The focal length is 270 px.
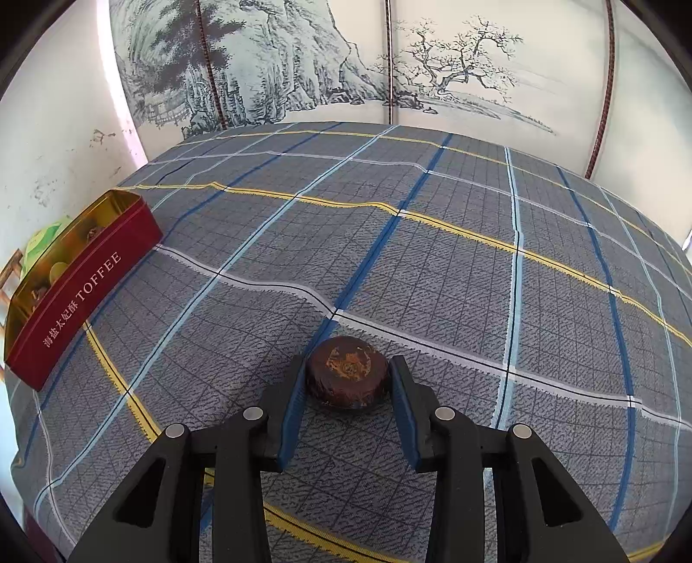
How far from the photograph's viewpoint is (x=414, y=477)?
0.093 metres

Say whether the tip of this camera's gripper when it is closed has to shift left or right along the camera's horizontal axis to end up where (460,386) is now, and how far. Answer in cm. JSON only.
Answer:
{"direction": "right", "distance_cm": 5.6}

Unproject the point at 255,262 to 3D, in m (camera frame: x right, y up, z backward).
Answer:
(-0.066, 0.023, -0.187)

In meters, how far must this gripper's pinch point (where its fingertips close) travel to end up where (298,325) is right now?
0.039

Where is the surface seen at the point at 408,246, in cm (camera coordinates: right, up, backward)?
(4.5, 3.4, -18.8)

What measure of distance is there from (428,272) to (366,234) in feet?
0.187

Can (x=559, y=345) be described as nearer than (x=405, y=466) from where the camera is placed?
No

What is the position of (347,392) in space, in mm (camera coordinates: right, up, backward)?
(1, -41, -105)

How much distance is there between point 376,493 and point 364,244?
158mm

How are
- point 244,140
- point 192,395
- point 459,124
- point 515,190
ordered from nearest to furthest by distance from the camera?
point 192,395 → point 515,190 → point 244,140 → point 459,124

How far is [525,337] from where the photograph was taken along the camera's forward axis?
133 mm

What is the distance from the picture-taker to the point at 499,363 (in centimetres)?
12.5

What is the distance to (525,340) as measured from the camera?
0.433 ft

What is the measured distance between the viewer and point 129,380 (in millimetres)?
125

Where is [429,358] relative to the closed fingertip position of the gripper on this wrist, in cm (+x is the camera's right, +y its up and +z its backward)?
(4.2, 0.3, -0.2)

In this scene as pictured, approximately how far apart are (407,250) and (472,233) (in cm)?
6.3

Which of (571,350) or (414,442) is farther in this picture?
(571,350)

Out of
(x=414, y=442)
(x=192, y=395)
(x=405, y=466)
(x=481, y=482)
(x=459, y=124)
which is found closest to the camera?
(x=481, y=482)

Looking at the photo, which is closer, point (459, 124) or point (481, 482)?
point (481, 482)

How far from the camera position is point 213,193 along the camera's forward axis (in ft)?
0.895

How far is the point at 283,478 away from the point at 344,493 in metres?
0.028

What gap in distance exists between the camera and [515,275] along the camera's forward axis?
0.541ft

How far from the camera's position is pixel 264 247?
0.645ft

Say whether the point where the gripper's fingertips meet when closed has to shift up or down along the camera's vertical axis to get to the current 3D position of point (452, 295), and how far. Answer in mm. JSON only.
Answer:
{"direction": "up", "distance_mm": 35}

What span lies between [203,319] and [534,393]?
20.2 centimetres

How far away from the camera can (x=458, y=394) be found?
4.59 inches

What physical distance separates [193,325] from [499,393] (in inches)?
7.30
